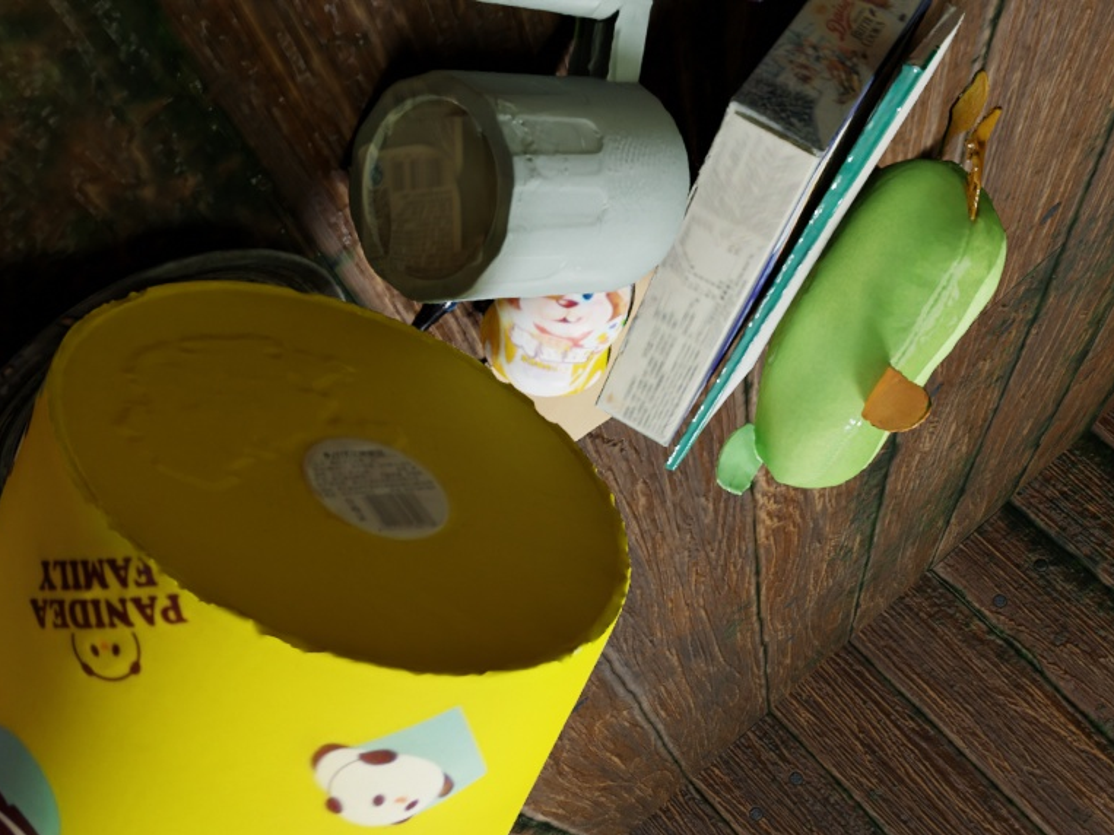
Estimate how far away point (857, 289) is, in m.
0.681
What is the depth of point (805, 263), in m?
0.780
